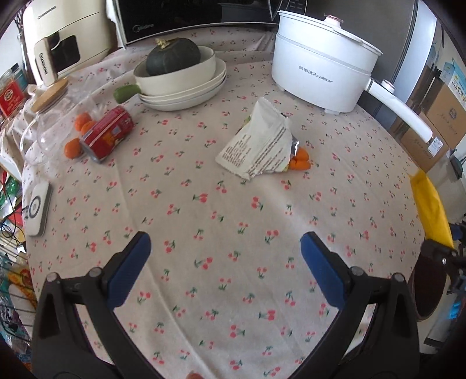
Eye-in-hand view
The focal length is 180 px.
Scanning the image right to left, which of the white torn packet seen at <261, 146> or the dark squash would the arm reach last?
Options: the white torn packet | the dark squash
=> the dark squash
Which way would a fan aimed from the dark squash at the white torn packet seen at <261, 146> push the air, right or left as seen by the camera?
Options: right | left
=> right
